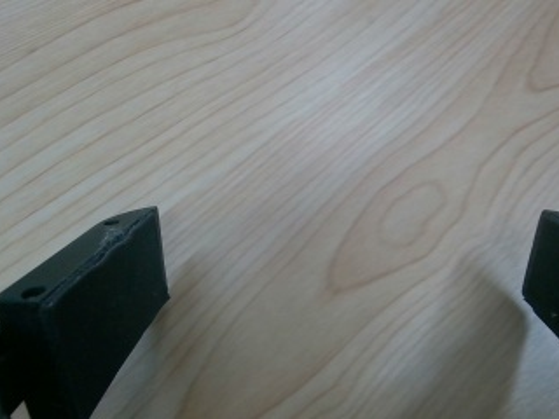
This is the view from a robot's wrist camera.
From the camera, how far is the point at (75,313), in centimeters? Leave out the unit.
6.3

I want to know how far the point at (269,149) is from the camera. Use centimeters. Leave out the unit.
11.9

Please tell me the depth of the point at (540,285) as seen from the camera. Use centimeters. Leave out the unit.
7.8

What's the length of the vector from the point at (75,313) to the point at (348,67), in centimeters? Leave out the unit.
11.0

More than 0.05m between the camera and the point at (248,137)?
Yes.

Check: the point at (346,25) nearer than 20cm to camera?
Yes.

